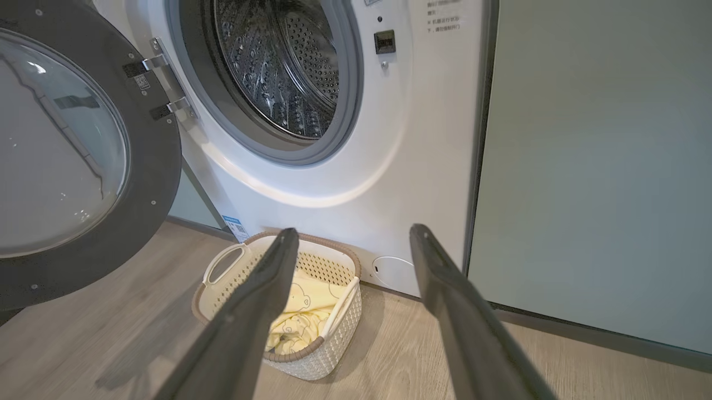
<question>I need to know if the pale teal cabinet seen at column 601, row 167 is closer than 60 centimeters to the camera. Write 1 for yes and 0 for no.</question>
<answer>1</answer>
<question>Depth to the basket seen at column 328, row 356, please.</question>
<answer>42 centimeters</answer>
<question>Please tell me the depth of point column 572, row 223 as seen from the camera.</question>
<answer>31 centimeters</answer>
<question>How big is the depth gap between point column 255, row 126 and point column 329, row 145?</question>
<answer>9 centimeters</answer>
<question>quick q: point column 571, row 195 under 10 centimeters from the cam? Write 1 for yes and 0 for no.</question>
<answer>0</answer>
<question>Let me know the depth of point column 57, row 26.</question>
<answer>33 centimeters</answer>
